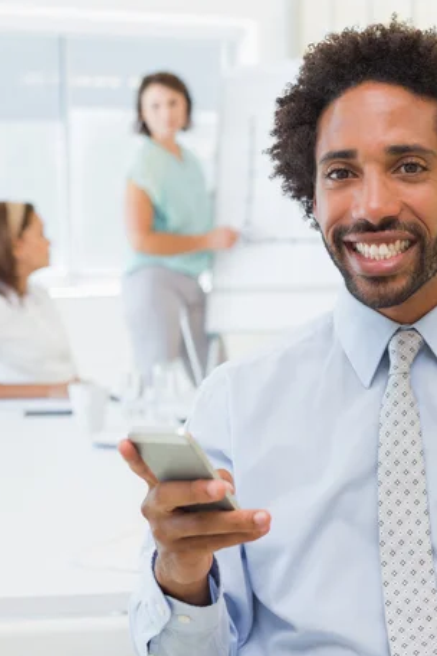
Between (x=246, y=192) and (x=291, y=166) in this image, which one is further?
(x=246, y=192)

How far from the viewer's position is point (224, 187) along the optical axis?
3.87 metres

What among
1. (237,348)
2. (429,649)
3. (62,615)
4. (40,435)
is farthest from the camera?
(237,348)

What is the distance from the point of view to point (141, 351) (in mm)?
3818

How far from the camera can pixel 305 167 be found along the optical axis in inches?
49.2

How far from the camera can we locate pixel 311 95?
3.93ft

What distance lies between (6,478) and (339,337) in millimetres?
918

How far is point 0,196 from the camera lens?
633cm

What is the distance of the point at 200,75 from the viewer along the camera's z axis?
21.0 feet

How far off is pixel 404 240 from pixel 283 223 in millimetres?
2683

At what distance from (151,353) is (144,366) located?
5 cm

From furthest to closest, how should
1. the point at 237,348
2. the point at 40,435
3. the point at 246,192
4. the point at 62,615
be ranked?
the point at 237,348, the point at 246,192, the point at 40,435, the point at 62,615

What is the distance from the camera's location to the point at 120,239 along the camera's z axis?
6.30 meters

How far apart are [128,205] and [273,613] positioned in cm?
259

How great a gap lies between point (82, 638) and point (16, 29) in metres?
4.67

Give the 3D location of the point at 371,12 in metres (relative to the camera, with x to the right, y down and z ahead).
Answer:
(0.55, -1.14, 4.30)

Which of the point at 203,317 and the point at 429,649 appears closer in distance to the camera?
the point at 429,649

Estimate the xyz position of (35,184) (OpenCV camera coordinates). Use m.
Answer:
(-0.97, -0.76, 6.29)

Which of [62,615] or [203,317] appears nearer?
[62,615]

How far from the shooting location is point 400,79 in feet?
3.72

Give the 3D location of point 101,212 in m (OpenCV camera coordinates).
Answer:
(-0.62, -0.61, 6.29)

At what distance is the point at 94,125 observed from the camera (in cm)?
629

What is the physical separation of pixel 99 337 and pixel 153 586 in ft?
15.8
